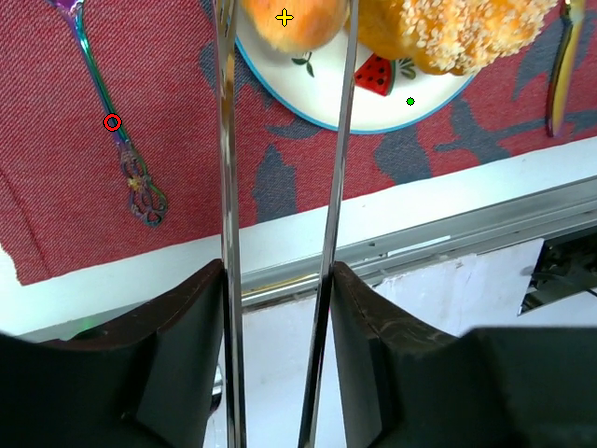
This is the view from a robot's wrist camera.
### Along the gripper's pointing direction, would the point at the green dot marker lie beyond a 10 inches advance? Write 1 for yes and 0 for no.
0

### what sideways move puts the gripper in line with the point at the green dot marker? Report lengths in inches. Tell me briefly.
Best guess: 3.7 inches to the right.

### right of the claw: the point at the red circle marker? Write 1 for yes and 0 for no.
0

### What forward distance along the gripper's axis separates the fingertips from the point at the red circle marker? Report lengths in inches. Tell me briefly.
Estimated 4.4 inches.

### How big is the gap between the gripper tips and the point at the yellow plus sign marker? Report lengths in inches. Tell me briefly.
About 4.9 inches straight-line.

